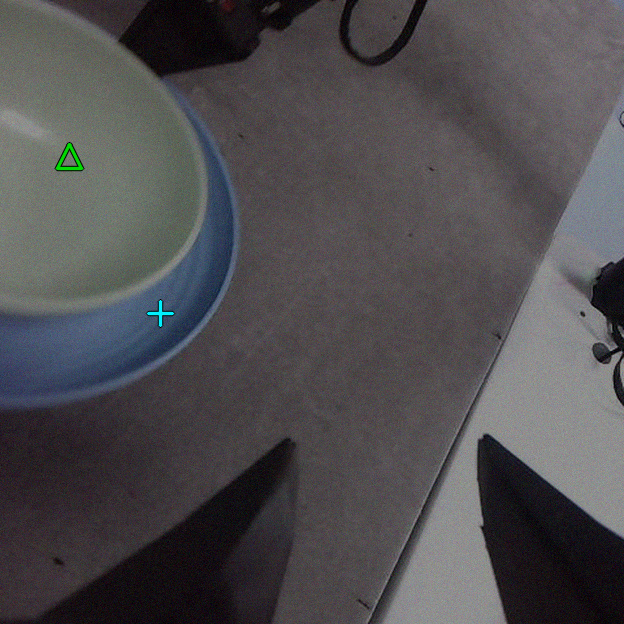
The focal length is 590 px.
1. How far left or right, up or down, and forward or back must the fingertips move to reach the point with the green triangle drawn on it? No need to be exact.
Left by 16 centimeters, up by 4 centimeters, forward by 19 centimeters
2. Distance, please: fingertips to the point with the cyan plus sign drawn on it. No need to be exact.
22 centimeters
